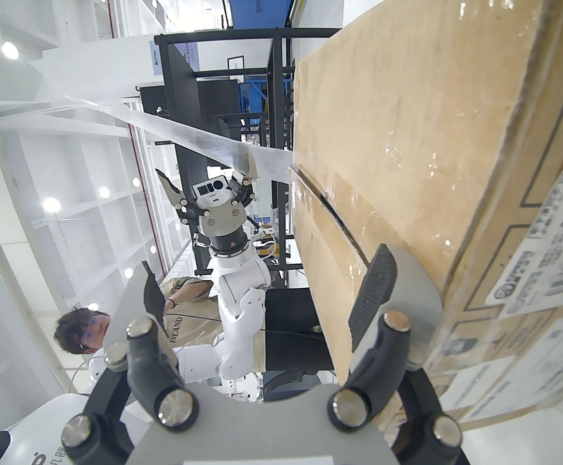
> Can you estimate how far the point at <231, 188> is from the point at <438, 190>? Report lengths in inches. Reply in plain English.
~11.5 inches
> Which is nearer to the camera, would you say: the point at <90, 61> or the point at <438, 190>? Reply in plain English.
The point at <438, 190> is nearer the lens.
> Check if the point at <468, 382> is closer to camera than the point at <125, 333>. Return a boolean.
false
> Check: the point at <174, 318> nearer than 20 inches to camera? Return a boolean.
false
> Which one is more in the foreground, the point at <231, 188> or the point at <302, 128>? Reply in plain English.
The point at <302, 128> is closest.
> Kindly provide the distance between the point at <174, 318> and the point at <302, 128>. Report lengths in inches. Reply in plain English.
Roughly 34.0 inches.
